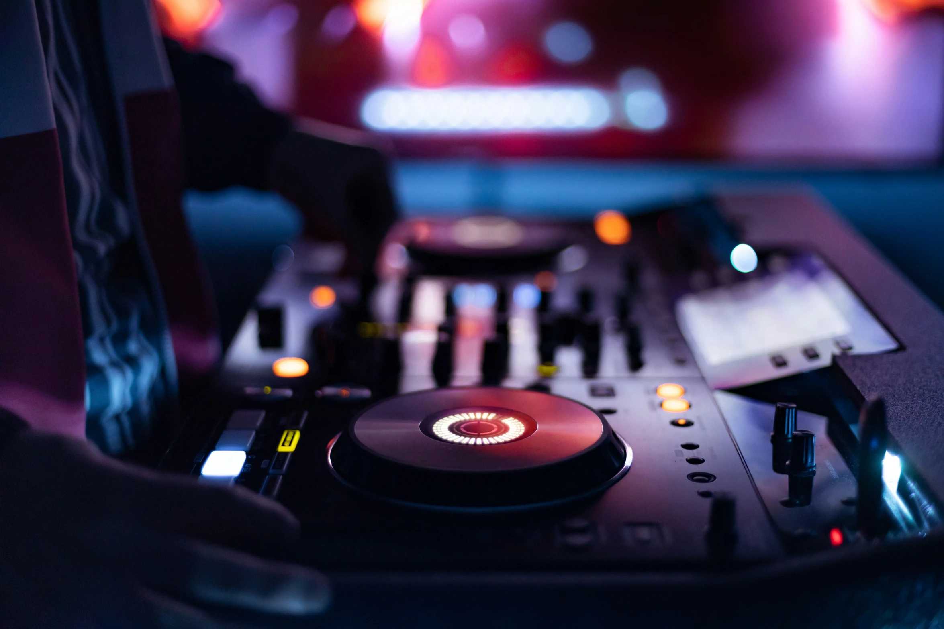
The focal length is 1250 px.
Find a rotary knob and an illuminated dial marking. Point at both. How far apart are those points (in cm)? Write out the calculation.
Rotary knob: at (783, 435), depth ≈ 60.6 cm
Illuminated dial marking: at (479, 428), depth ≈ 60.8 cm
Difference in the image plane ≈ 14.7 cm
Depth difference = 60.8 - 60.6 = 0.2 cm
Straight-line distance = √(difference in the image plane² + depth difference²) = √(14.7² + 0.2²) = 14.7 cm
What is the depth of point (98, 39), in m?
0.76
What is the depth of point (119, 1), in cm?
76.6
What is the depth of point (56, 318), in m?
0.62
